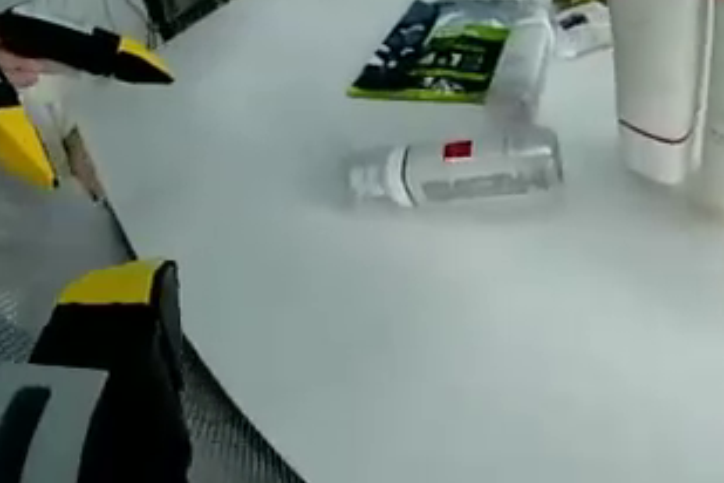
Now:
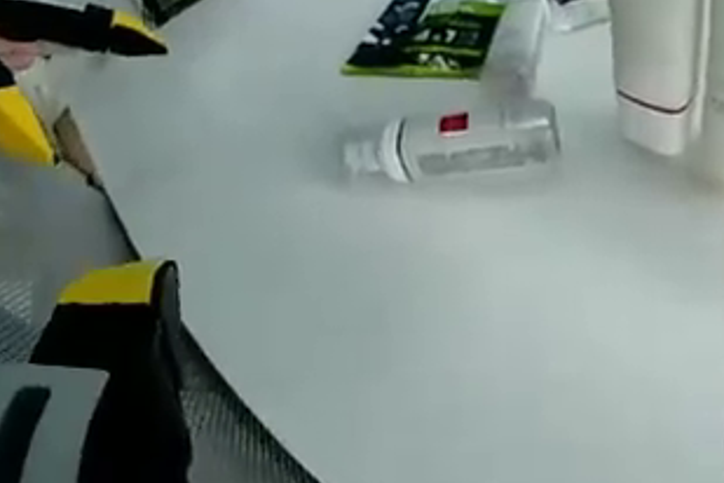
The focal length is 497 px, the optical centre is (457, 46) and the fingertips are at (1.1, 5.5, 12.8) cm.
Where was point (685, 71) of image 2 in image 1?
[686, 102]
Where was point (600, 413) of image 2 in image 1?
[601, 431]
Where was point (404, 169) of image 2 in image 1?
[408, 195]
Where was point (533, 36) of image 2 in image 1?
[536, 62]
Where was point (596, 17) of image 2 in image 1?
[599, 43]
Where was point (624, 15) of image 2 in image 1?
[627, 49]
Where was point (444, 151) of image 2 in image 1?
[447, 178]
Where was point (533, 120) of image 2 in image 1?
[535, 148]
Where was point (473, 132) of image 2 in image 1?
[476, 159]
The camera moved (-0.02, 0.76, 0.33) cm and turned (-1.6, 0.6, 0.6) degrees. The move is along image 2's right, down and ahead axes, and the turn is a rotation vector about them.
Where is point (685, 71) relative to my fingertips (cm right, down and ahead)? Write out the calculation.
In image 1: (686, 102)
Lens distortion: too large to triangulate
Depth ≈ 20.8 cm
Right of the camera ≈ 10.3 cm
Down from the camera ≈ 1.1 cm
Offset = (right, down, depth) - fingertips = (10.3, 1.1, 20.8) - (1.1, 5.5, 12.8) = (9.2, -4.4, 8.0) cm
Would closing now pinch that exact spot? no
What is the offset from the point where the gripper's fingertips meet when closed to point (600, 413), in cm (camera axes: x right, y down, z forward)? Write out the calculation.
In image 1: (601, 431)
Lens distortion: too large to triangulate
Depth ≈ 14.2 cm
Right of the camera ≈ 5.4 cm
Down from the camera ≈ 13.7 cm
Offset = (right, down, depth) - fingertips = (5.4, 13.7, 14.2) - (1.1, 5.5, 12.8) = (4.3, 8.2, 1.4) cm
Would closing now pinch that exact spot? no
